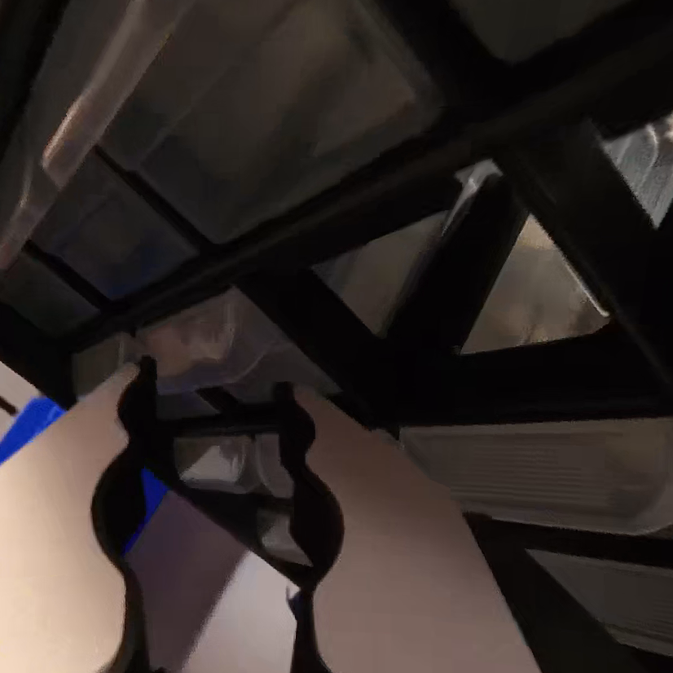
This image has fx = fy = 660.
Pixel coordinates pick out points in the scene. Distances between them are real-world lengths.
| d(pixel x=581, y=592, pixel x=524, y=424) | 59 mm |
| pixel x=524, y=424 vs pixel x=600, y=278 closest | pixel x=600, y=278 |
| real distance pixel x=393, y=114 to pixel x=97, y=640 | 69 mm |
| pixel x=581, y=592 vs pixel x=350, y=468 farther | pixel x=581, y=592 |
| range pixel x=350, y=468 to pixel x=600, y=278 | 43 mm |
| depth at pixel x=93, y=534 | 82 mm |
